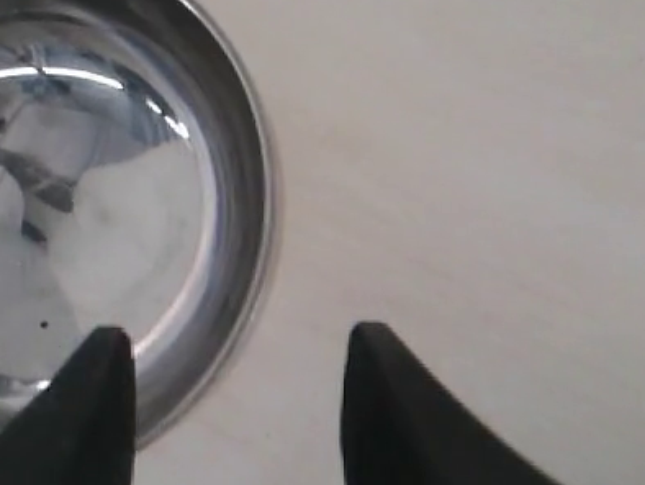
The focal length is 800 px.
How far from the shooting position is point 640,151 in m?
0.244

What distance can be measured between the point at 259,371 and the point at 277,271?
0.101ft

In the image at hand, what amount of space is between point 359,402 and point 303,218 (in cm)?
14.8

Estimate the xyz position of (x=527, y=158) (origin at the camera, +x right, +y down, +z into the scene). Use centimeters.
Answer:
(6.1, -2.5, 24.8)

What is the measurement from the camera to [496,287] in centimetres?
24.6

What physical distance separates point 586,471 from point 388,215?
8.8 centimetres

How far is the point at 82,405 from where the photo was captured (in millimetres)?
91

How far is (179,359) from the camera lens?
0.254 meters

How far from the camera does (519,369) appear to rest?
24.3 centimetres

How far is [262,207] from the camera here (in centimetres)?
24.9

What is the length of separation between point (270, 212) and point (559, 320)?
3.49 inches

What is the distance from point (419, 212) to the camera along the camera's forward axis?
25.0 cm

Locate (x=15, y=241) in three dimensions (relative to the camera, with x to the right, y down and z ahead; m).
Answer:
(-0.100, 0.000, 0.258)

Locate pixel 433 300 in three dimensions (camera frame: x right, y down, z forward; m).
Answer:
(0.032, 0.017, 0.247)

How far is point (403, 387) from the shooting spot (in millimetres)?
100

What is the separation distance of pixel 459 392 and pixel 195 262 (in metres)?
0.088

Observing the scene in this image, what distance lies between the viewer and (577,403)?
0.791ft

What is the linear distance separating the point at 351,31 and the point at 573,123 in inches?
2.86
